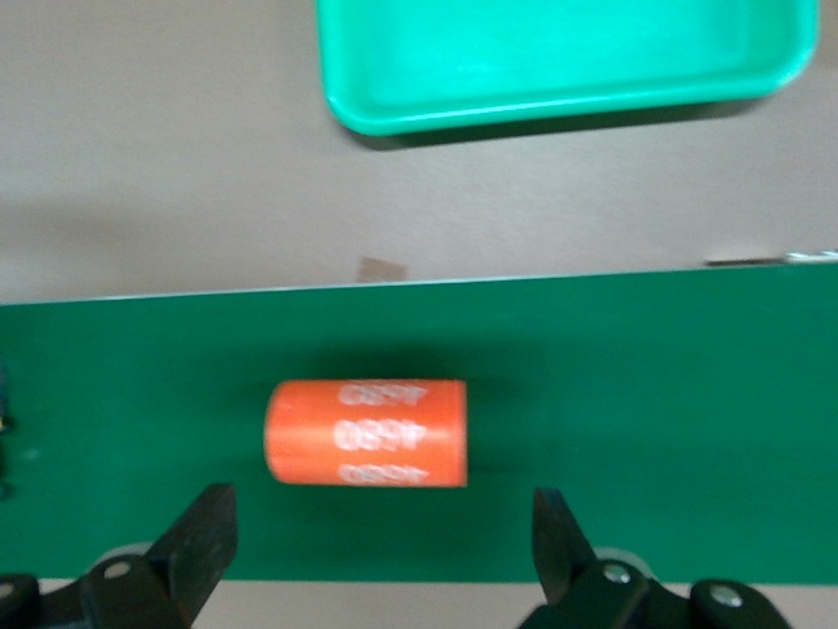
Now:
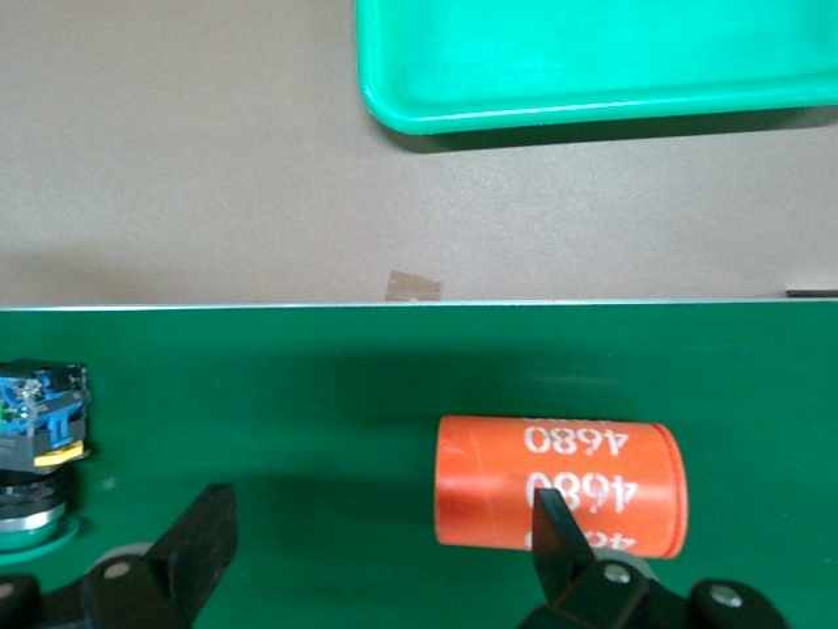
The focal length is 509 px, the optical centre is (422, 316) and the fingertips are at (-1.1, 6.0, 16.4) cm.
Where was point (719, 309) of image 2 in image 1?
[641, 279]
